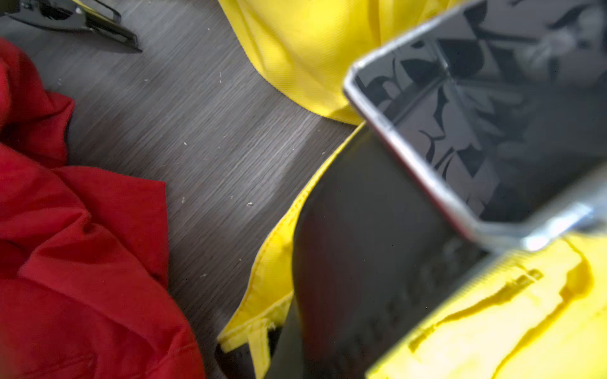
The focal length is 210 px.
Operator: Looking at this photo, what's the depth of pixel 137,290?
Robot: 10.7cm.
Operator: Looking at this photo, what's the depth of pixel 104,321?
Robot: 9.7cm.
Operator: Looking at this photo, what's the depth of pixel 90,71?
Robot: 17.9cm.
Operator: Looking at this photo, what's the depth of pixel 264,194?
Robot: 16.4cm.
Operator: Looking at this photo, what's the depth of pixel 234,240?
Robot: 16.2cm.
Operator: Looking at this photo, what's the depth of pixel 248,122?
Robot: 16.9cm.
